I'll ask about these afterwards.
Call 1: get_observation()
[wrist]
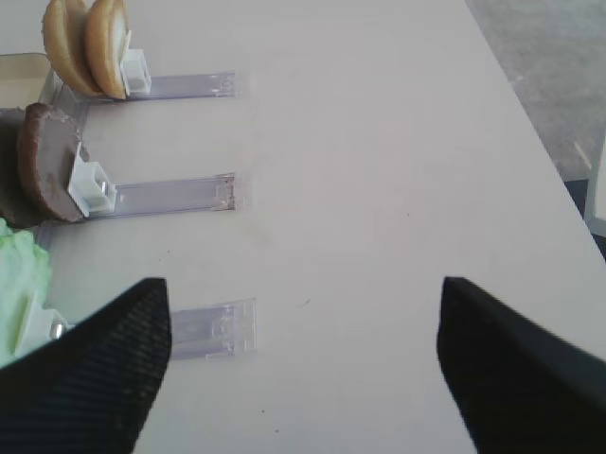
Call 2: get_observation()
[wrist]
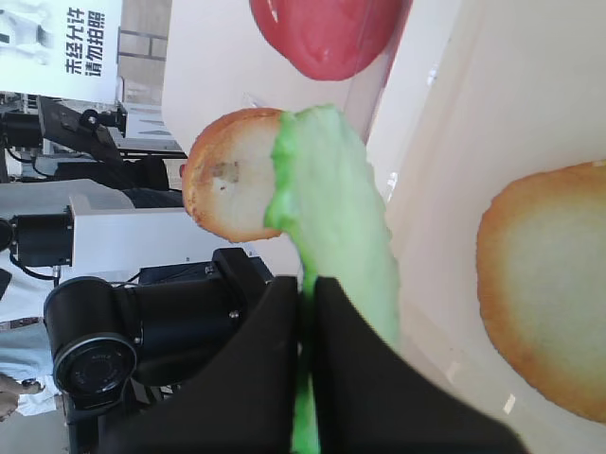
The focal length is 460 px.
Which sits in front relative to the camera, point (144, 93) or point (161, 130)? point (161, 130)
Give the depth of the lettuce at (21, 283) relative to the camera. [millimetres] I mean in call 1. 288
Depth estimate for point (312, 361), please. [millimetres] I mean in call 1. 319
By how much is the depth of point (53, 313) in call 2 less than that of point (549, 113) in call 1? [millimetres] 1282
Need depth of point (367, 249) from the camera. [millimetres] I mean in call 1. 374
